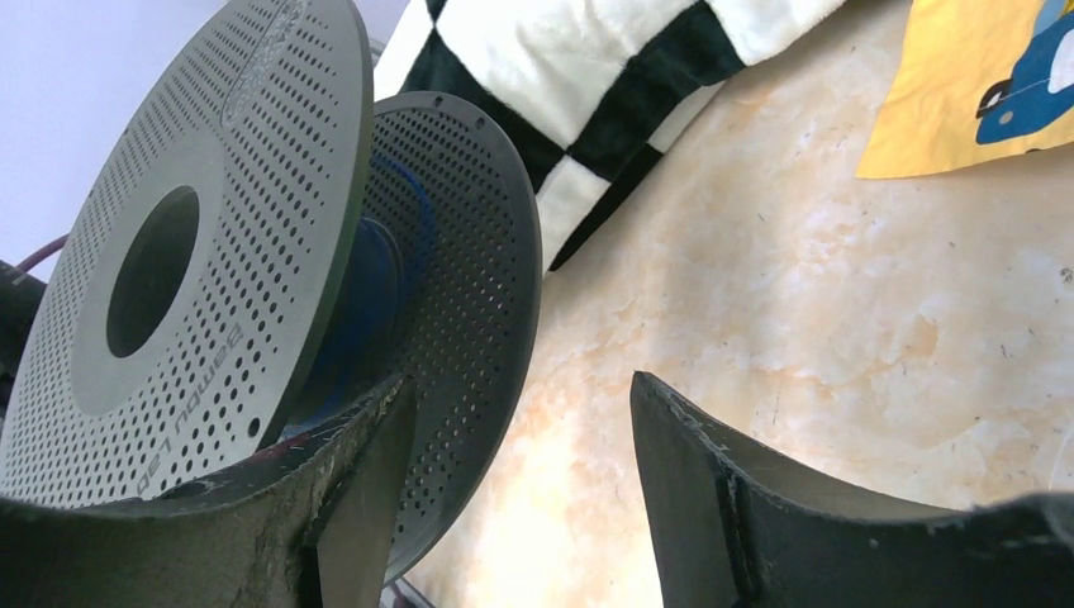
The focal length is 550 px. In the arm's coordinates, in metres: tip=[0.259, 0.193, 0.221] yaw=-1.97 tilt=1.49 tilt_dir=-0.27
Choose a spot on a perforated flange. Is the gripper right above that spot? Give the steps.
Perforated flange: at (188, 303)
Going straight down, the gripper lands at: (522, 383)
Error right in the picture ≈ -0.030 m
Error up in the picture ≈ 0.011 m
Picture right, in the arm's axes = (cos(yaw), sin(yaw)) = (cos(-1.97), sin(-1.97)) = (-0.389, -0.921)
Picture up, in the arm's axes = (-sin(yaw), cos(yaw)) = (0.921, -0.389)
Move = error right × picture right + error up × picture up = -0.030 × (-0.389, -0.921) + 0.011 × (0.921, -0.389) = (0.022, 0.023) m
New position = tip + move = (0.259, 0.193) + (0.022, 0.023) = (0.281, 0.216) m
Length of the move = √(0.022² + 0.023²) = 0.032 m
Lined up (within 0.02 m)? 0.032 ≥ 0.02, so no
